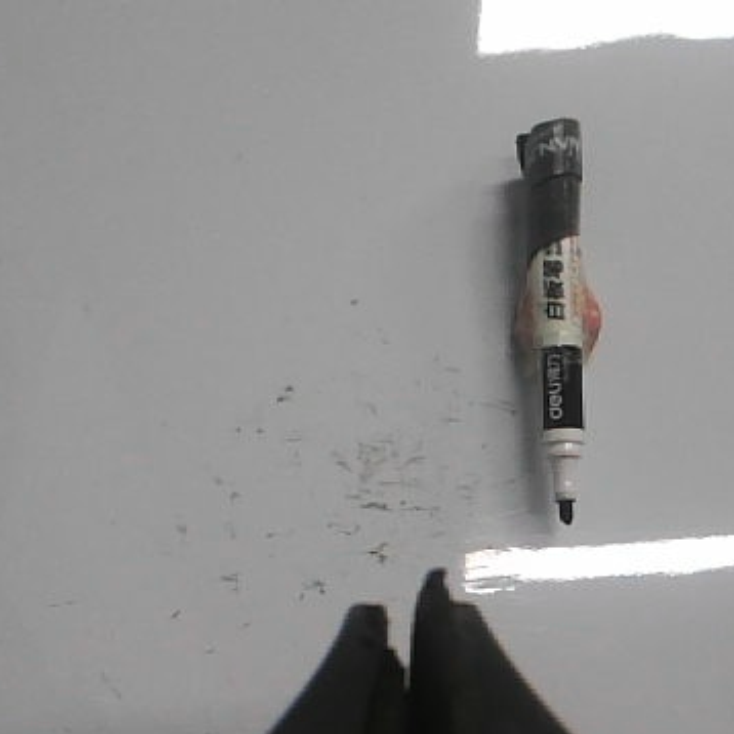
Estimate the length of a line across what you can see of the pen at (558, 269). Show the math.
Real span ~ 13.2 cm
Opposite edges: (558, 119), (558, 511)
Apparent span = 511 - 119 = 392 px
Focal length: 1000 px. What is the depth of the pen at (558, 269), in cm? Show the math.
Distance = focal length * real span / apparent span = 1000 * 13.2 / 392 = 33.7 cm
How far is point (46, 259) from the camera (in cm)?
35.8
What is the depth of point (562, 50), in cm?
37.7
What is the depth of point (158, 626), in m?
0.337
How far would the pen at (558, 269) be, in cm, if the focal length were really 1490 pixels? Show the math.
Distance = focal length * real span / apparent span = 1490 * 13.2 / 392 = 50.2 cm
